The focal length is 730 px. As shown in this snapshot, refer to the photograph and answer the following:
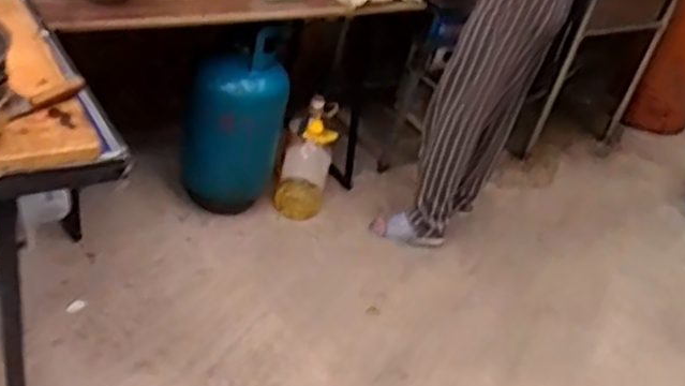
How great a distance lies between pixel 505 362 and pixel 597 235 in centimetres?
75.1

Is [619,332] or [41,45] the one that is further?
[619,332]

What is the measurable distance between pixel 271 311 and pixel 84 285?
52.0 centimetres

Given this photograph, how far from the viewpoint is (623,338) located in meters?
2.22

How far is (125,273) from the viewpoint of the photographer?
6.605 feet

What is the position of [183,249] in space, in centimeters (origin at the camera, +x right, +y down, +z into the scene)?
(-47.8, 17.0, 214.9)

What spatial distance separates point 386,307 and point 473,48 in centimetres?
77.5

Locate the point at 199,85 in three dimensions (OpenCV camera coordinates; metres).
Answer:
(-0.408, -0.308, 2.049)

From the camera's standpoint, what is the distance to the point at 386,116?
2650mm

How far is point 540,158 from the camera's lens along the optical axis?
2.88 meters

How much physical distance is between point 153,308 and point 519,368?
996mm

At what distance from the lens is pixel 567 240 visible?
249.8 centimetres

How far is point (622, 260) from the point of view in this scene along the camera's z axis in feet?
8.10

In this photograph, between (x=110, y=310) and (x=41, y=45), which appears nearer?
(x=41, y=45)

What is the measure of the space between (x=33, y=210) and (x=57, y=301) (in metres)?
0.45

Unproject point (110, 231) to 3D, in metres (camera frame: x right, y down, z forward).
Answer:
(-0.698, 0.115, 2.125)

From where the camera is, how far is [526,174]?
2.81 m

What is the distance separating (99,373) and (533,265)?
1366mm

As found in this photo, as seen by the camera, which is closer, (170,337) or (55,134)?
(55,134)

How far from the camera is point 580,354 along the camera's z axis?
2128 mm

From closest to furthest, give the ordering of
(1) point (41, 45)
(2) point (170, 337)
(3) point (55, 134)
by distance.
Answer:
(3) point (55, 134) → (1) point (41, 45) → (2) point (170, 337)

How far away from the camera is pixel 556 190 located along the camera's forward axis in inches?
108.82

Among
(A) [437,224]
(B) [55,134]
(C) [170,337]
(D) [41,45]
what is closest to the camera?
(B) [55,134]
